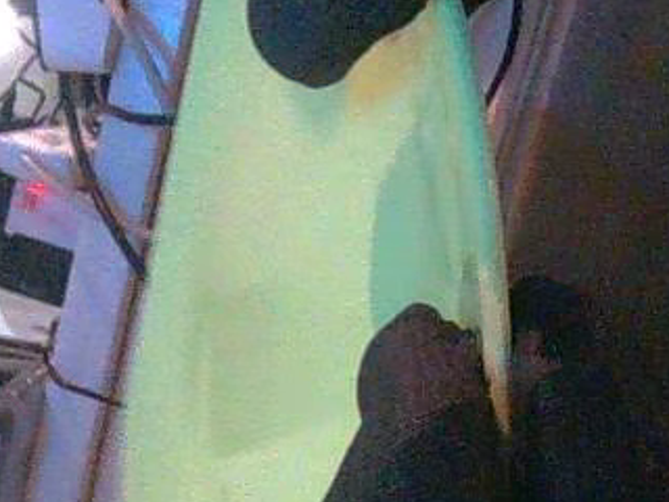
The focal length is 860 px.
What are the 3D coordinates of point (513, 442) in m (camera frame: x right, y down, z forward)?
(0.017, 0.018, 0.078)

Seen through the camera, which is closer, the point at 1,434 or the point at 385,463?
the point at 385,463

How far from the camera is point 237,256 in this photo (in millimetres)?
203

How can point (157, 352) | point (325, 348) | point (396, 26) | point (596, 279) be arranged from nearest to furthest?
1. point (396, 26)
2. point (325, 348)
3. point (157, 352)
4. point (596, 279)

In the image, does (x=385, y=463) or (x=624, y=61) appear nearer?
(x=385, y=463)

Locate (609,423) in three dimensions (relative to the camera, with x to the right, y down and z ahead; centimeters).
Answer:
(2.4, 1.5, 7.0)

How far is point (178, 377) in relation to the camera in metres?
0.218

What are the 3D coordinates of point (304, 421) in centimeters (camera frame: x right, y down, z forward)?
(-0.6, 3.6, 17.6)

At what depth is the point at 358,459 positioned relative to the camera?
7.3cm

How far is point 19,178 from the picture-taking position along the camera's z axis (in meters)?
0.584

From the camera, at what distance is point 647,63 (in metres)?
0.440

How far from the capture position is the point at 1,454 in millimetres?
523

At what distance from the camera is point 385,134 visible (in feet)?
0.502

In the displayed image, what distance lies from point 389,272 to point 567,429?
83 mm

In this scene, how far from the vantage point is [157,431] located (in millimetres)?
223

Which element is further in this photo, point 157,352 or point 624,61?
point 624,61

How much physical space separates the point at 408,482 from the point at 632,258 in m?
0.401

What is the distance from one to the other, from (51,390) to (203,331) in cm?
37.9

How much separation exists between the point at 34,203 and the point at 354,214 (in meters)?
0.476

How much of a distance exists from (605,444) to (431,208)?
0.070m

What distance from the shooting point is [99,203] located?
0.517m

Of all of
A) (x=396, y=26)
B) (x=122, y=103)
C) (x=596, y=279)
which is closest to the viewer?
(x=396, y=26)
